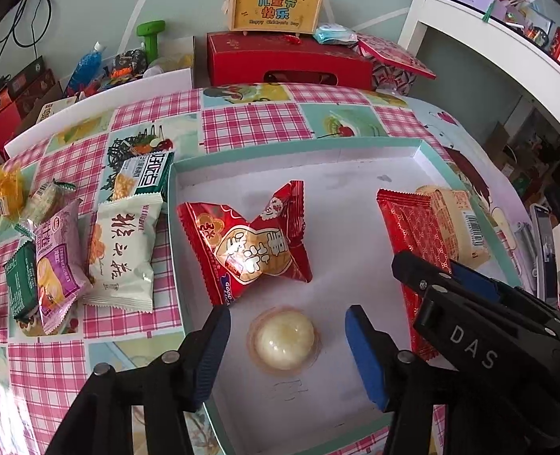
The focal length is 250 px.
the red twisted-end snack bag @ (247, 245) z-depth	13.1 centimetres.
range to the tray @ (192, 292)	16.0 centimetres.
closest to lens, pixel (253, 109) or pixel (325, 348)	Pixel (325, 348).
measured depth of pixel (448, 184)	24.0 centimetres.
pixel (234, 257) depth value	13.3 centimetres.
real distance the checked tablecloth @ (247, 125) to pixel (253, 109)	3.3 centimetres.
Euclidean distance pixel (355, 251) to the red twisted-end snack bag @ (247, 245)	10.0 centimetres.
